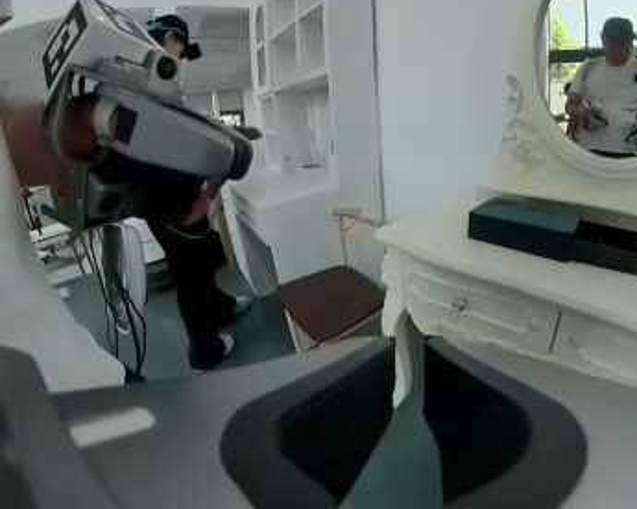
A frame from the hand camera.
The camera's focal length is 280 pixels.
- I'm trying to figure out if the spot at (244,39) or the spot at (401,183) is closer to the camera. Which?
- Of the spot at (244,39) and the spot at (401,183), the camera is closer to the spot at (401,183).
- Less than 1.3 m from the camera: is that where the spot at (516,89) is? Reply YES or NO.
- YES
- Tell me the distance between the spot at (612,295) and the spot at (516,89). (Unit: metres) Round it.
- The real-world distance between the spot at (612,295) and the spot at (516,89) is approximately 0.7 m.
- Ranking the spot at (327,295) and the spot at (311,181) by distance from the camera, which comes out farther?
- Out of the spot at (327,295) and the spot at (311,181), the one further from the camera is the spot at (311,181).
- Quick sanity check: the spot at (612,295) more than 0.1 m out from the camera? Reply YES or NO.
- YES
